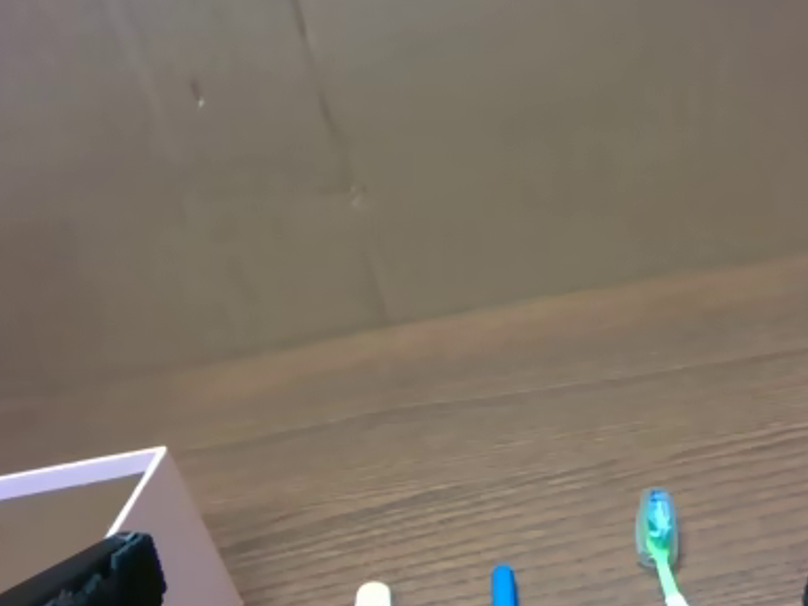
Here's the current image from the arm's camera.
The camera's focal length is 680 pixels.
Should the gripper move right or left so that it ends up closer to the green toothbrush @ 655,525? Right
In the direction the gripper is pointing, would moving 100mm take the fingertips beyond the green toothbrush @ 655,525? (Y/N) N
